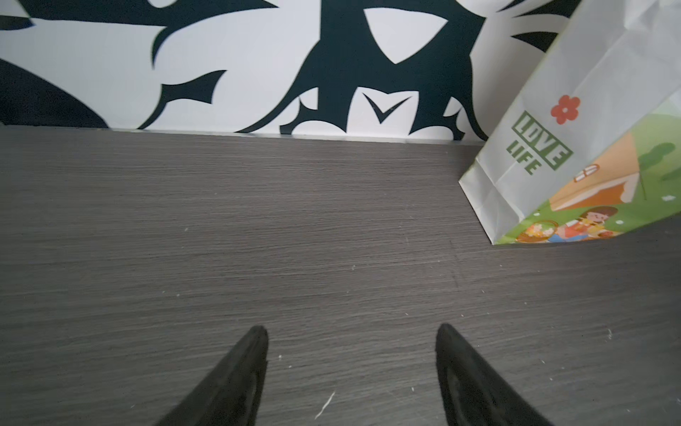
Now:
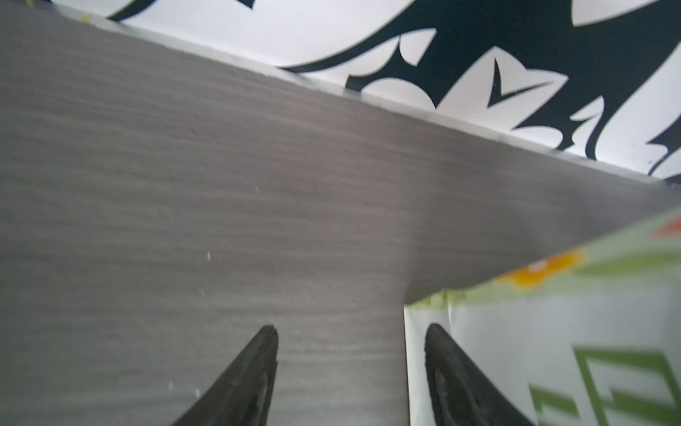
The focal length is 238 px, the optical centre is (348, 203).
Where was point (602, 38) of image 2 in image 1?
[419, 65]
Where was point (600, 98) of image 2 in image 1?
[452, 98]
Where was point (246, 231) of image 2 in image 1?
[209, 215]
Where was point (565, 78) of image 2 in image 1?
[416, 92]
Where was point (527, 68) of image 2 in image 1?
[387, 93]
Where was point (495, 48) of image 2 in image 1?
[359, 88]
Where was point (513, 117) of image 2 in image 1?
[404, 125]
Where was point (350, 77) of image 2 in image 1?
[280, 126]
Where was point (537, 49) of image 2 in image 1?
[385, 81]
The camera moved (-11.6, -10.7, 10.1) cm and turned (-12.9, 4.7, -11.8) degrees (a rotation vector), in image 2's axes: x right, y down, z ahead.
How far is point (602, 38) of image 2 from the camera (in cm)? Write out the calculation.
Match in image 1: (419, 65)
Lens distortion: small, but non-square pixels can throw off triangulation
Depth ~ 22.8 cm
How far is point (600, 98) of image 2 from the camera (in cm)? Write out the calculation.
Match in image 1: (452, 98)
Lens distortion: small, but non-square pixels can throw off triangulation
Depth ~ 29.0 cm
